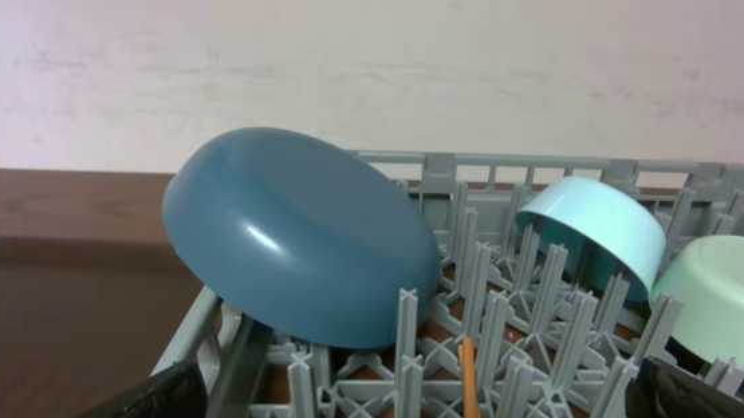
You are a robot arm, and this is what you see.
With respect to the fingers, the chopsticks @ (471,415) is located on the right.
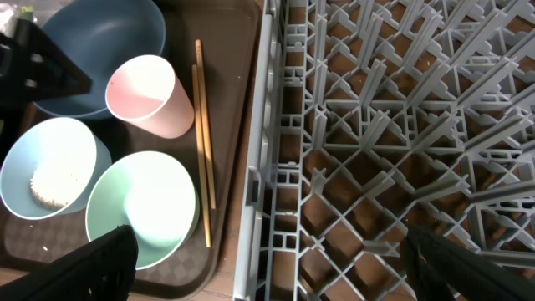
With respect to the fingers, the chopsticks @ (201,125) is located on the left.
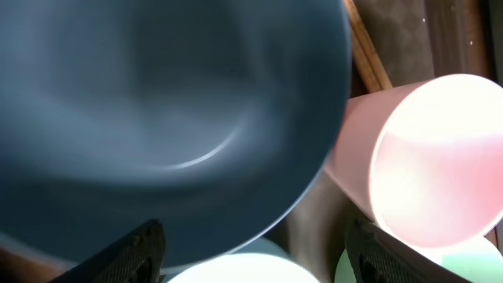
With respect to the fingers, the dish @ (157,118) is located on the left.
